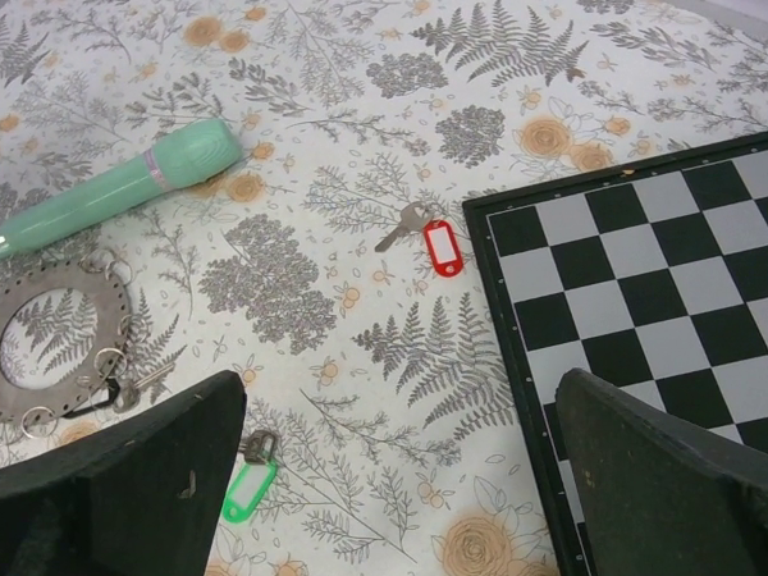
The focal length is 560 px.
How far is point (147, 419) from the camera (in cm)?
10.7
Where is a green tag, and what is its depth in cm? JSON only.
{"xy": [252, 480], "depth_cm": 37.2}
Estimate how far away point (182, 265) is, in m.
0.45
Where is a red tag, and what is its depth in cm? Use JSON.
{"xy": [440, 242], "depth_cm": 42.0}
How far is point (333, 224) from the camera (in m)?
0.44
